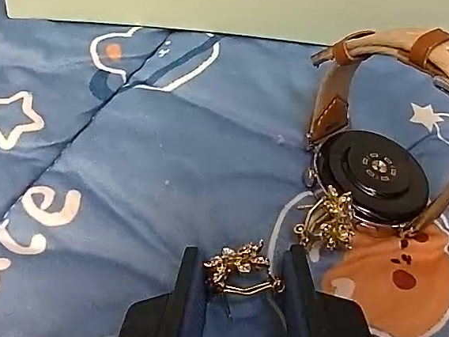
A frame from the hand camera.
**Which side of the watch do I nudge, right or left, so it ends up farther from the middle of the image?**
Left

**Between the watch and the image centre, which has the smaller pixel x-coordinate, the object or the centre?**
The centre

